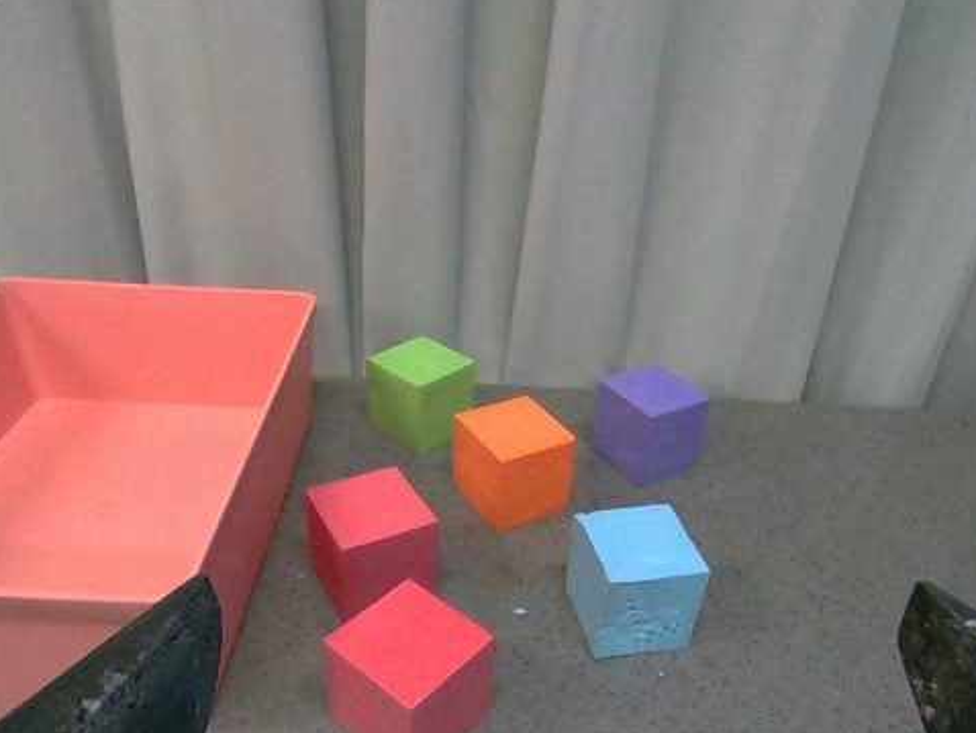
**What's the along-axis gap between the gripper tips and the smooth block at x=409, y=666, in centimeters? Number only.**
19.8

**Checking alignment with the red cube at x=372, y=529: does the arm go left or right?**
left

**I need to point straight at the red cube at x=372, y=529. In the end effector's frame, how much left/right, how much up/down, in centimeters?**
left 6.9 and down 19.4

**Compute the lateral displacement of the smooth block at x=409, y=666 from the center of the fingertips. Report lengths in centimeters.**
left 4.2

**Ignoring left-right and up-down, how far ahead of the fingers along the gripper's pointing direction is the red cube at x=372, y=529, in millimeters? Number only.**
295

